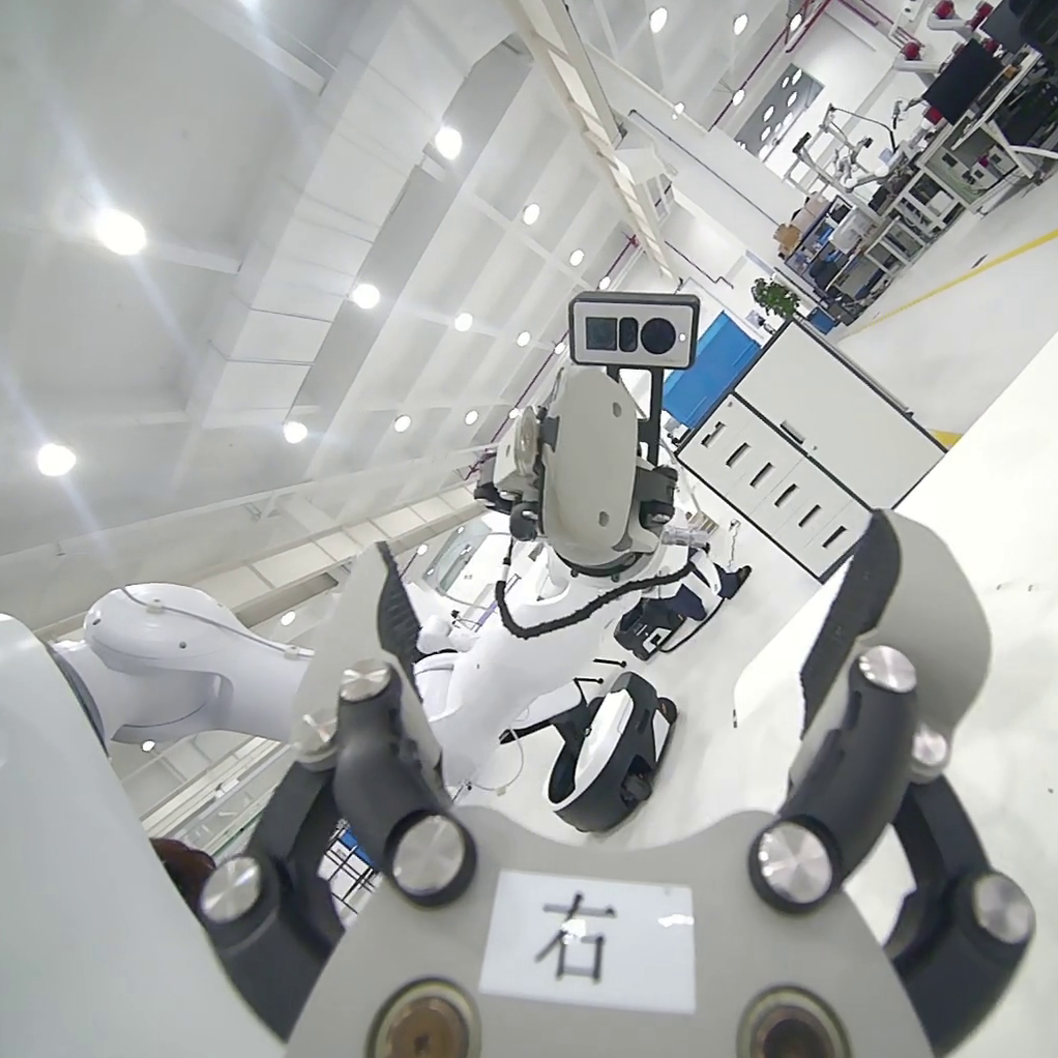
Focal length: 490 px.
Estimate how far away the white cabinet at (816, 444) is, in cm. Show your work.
True size ≈ 75.6 cm
Edge pixels: (749, 522), (869, 383)
Size in pixels = √((869 - 749)² + (522 - 383)²) = 184 px
Distance = focal length × true size / size in pixels = 490 × 75.6 / 184 = 201.3 cm
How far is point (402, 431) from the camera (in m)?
5.376
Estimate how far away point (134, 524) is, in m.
3.472
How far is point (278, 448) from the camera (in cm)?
418.8
